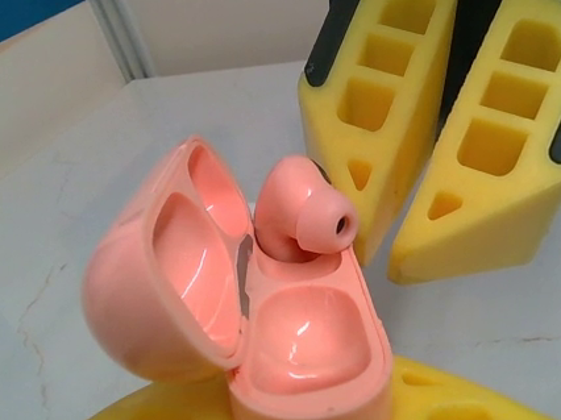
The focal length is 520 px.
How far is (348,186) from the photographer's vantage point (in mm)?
103

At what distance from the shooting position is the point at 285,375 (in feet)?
0.21

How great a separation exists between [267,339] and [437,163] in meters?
0.05

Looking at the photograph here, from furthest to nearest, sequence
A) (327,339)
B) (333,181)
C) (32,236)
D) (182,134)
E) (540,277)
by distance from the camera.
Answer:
(182,134) > (32,236) > (540,277) > (333,181) > (327,339)

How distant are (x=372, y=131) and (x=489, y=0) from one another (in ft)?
0.17

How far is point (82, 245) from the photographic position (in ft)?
1.50

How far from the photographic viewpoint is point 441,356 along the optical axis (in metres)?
0.27

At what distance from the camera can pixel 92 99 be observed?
2.633 feet

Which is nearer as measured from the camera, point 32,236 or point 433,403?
point 433,403

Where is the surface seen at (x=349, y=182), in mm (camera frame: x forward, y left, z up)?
(104, -14, 6)

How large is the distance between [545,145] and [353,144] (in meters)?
0.04

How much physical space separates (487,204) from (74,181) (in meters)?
0.54

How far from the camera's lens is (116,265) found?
0.206 ft

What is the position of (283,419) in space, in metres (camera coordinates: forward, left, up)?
(0.060, 0.000, -0.024)

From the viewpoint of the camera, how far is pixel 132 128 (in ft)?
2.14

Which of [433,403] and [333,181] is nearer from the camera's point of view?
[433,403]

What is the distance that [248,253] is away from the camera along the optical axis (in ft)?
0.28

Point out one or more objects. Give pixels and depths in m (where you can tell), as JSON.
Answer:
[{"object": "lid", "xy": [169, 270]}, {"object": "charging case", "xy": [308, 404], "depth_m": 0.061}]
